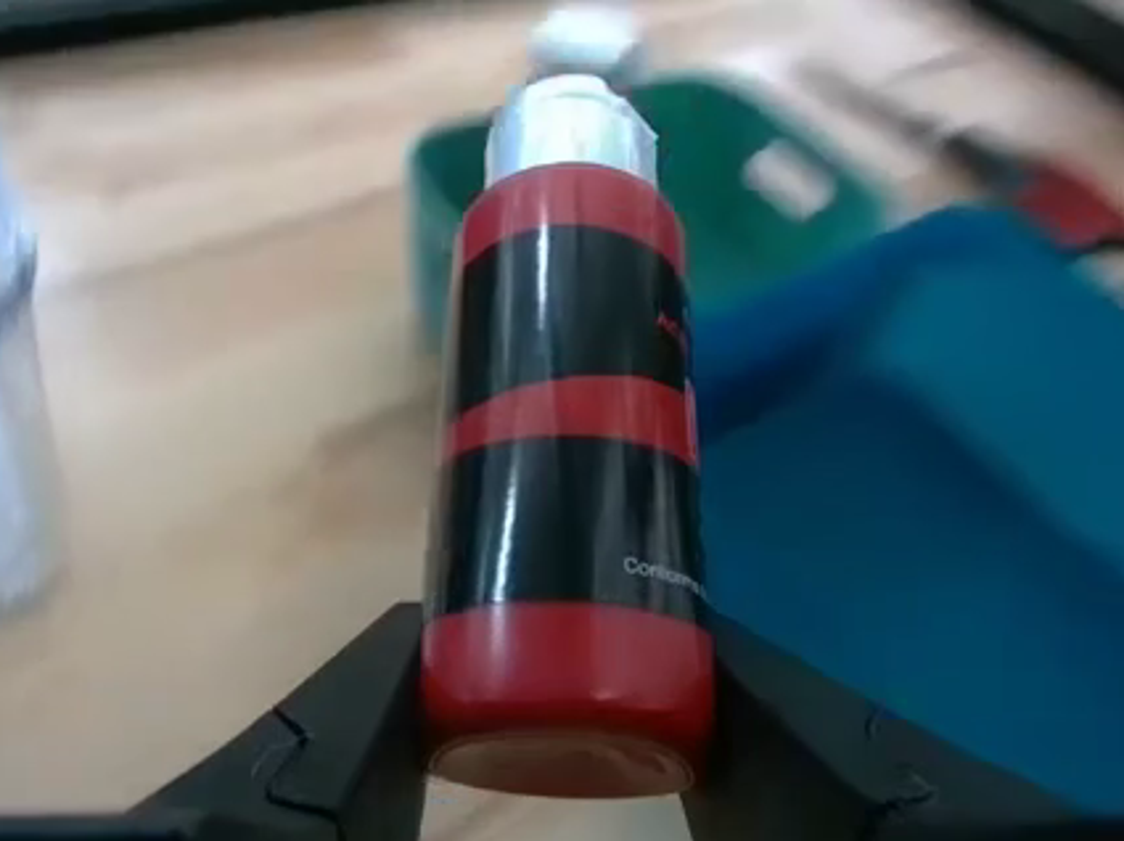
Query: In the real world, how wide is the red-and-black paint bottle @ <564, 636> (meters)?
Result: The width of the red-and-black paint bottle @ <564, 636> is 0.03 meters.
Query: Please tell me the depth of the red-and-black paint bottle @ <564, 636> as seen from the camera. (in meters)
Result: Looking through the camera, the red-and-black paint bottle @ <564, 636> is about 0.08 meters away.
